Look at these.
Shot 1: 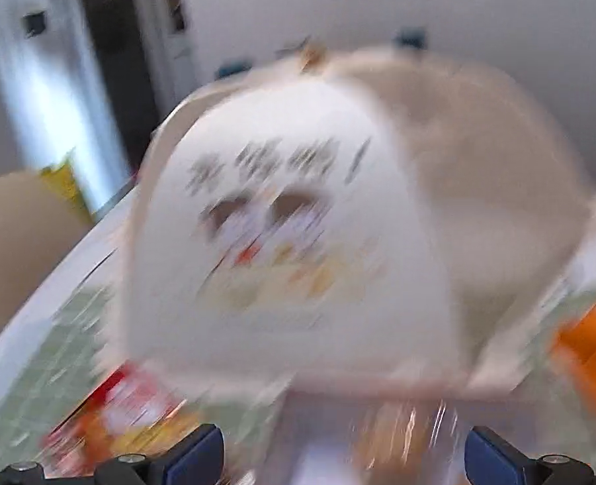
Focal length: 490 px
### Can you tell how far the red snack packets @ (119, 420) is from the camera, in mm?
About 432mm.

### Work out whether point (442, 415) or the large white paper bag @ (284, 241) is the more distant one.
The large white paper bag @ (284, 241).

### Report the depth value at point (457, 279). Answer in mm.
About 428mm.

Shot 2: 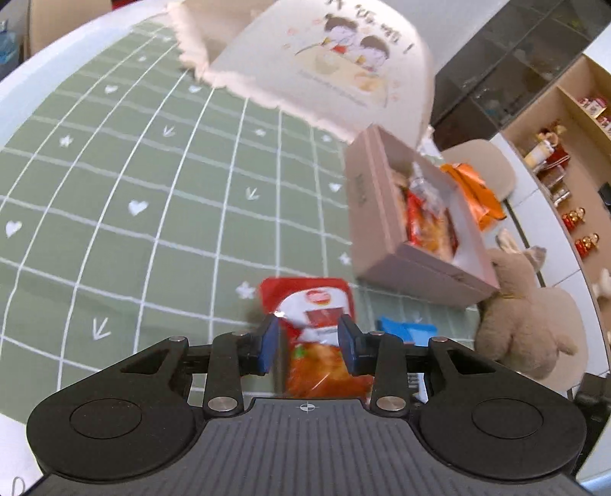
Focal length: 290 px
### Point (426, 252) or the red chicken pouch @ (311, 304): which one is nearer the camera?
The red chicken pouch @ (311, 304).

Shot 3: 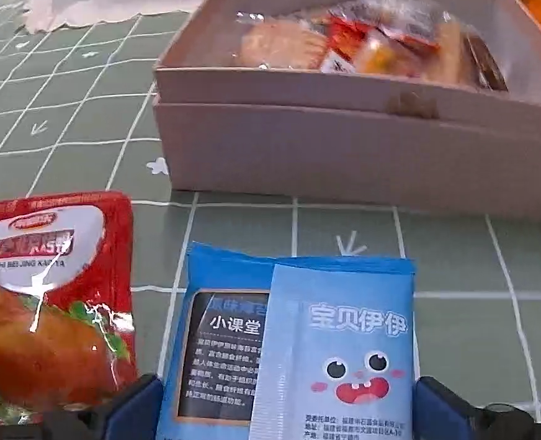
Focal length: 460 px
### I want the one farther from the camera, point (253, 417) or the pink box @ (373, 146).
The pink box @ (373, 146).

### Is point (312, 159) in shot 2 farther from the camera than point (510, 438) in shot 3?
Yes.

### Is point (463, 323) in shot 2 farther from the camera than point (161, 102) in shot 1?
No.

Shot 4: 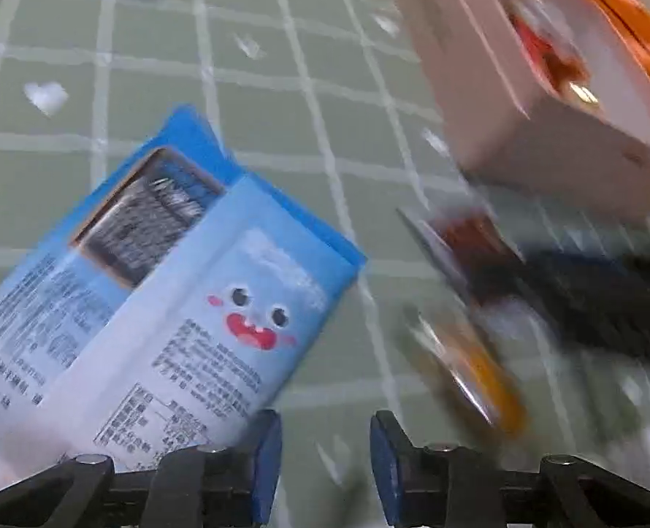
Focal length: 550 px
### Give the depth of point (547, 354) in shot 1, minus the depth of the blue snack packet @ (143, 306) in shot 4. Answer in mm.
267mm.

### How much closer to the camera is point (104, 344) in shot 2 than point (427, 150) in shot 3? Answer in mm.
54mm.

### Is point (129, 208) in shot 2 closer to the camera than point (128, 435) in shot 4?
No.

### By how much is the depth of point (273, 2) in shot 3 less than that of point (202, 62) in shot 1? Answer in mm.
1657mm.

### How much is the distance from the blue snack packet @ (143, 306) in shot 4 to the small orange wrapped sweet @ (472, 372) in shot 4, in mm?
About 128mm.

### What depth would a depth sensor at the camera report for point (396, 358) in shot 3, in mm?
About 139mm.

